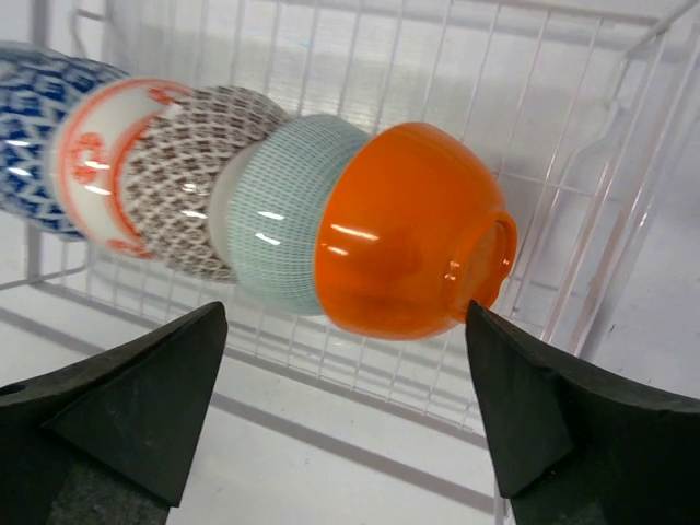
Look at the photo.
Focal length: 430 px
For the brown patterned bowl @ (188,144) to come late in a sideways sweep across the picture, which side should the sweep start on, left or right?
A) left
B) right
B
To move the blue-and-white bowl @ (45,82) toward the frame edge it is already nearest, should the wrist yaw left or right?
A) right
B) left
A
